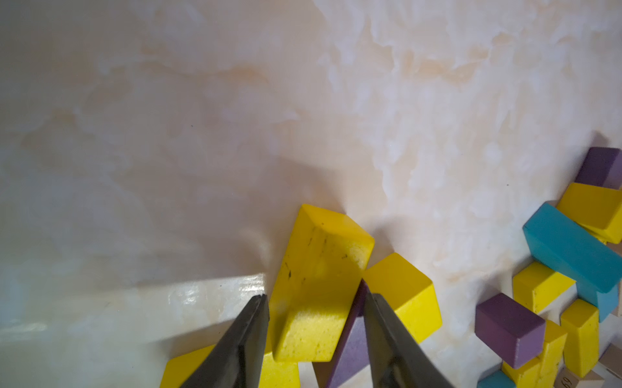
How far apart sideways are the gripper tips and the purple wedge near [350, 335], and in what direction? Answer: Roughly 0.016 meters right for the purple wedge near [350, 335].
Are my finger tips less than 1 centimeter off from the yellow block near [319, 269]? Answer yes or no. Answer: no
